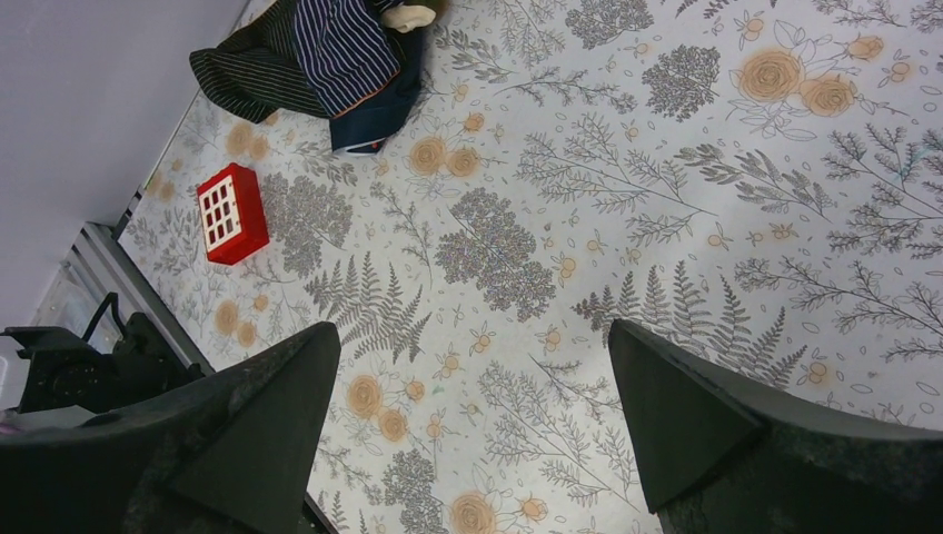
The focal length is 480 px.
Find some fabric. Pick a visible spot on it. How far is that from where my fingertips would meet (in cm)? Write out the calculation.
Where the fingertips would meet: pixel (473, 331), depth: about 14.9 cm
Fabric: pixel (345, 52), depth: about 43.7 cm
Ahead = object depth - fingertip depth = 43.7 - 14.9 = 28.8 cm
Right of the fingertips: about -11.9 cm
Down from the fingertips: about -21.9 cm
Straight-line distance = sqrt(ahead^2 + right^2 + down^2) = sqrt(28.8^2 + (-11.9)^2 + (-21.9)^2) = 38.1 cm
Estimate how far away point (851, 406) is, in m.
0.300
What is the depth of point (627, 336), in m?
0.134
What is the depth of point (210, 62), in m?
0.527
